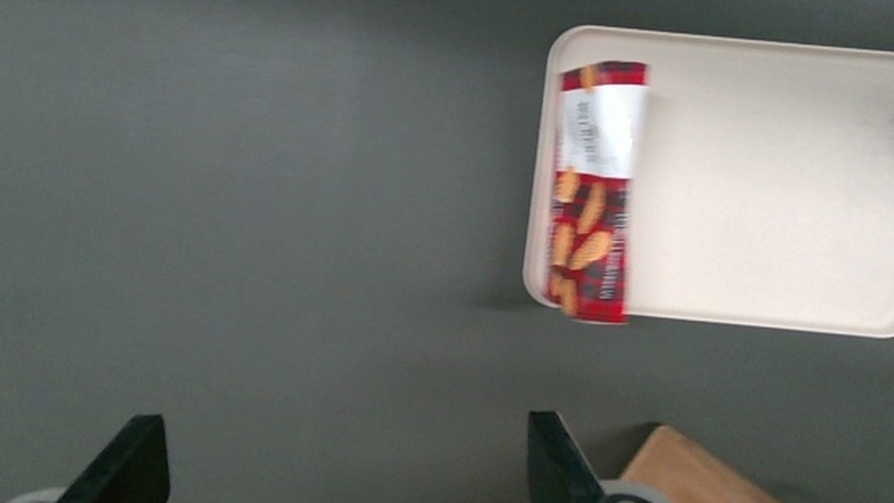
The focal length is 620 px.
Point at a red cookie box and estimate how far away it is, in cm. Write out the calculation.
Position in the image: (597, 187)
Edge pixels: (581, 320), (606, 63)
Span in pixels = √((606 - 581)² + (320 - 63)²) = 258 px
Real span ≈ 20.6 cm
Distance from the camera = focal length · real span / span in pixels = 620 · 20.6 / 258 = 49.5 cm
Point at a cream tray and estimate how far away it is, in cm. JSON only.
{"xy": [765, 197], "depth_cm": 58.3}
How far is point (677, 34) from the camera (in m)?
0.57
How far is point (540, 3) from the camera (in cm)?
57.4
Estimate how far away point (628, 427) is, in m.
0.62
